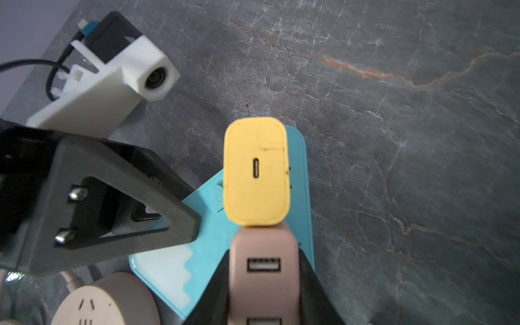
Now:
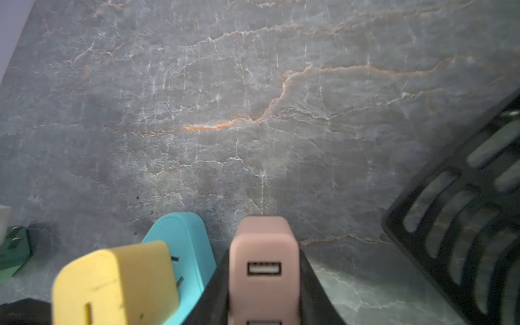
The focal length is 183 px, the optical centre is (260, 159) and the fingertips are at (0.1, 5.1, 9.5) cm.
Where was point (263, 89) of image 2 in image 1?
[442, 55]
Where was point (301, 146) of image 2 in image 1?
[465, 136]
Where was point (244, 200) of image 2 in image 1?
[368, 158]
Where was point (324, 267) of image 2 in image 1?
[436, 260]
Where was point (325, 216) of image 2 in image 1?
[461, 216]
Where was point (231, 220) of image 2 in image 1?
[345, 171]
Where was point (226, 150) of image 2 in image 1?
[367, 101]
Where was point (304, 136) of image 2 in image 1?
[473, 127]
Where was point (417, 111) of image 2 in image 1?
out of view
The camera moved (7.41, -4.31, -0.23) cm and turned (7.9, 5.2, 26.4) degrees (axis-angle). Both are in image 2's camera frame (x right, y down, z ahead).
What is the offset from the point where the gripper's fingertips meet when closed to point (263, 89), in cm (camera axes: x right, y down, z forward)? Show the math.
Same point in image 1: (442, 55)
Lens distortion: small
Corrected for the turn = (442, 55) rotated by (-7.9, -5.2, -26.4) degrees = (350, 36)
Disparity in x = 350 - 263 = 87 px
Pixels from centre = 350 - 260 = 90 px
Depth = (focal length * move right - pixels from centre * move ahead) / disparity = (183 * 7.41 - 90 * (-0.23)) / 87 = (1356.03 - (-20.7)) / 87 = 1376.73 / 87 = 15.8 cm
Right of the camera ~ 0.3 cm
Down from the camera ~ -5.6 cm
Offset = (right, down, depth) - fingertips = (0.3, -5.6, 15.8) - (0.1, 5.1, 9.5) = (0.2, -10.7, 6.3) cm
Between the fingers? no
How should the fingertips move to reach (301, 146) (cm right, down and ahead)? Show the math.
Same point in image 1: (465, 136)
Lens distortion: small
Corrected for the turn = (465, 136) rotated by (-7.9, -5.2, -26.4) degrees = (403, 87)
Disparity in x = 403 - 301 = 102 px
Pixels from centre = 403 - 260 = 143 px
Depth = (focal length * move right - pixels from centre * move ahead) / disparity = (183 * 7.41 - 143 * (-0.23)) / 102 = (1356.03 - (-32.89)) / 102 = 1388.92 / 102 = 13.6 cm
Right of the camera = (x - centre x) * depth / focal length = (301 - 260) * 13.6 / 183 = 3.0 cm
Down from the camera = (y - centre y) * depth / focal length = (146 - 159) * 13.6 / 183 = -1.0 cm
Offset = (right, down, depth) - fingertips = (3.0, -1.0, 13.6) - (0.1, 5.1, 9.5) = (2.9, -6.1, 4.1) cm
Between the fingers? no
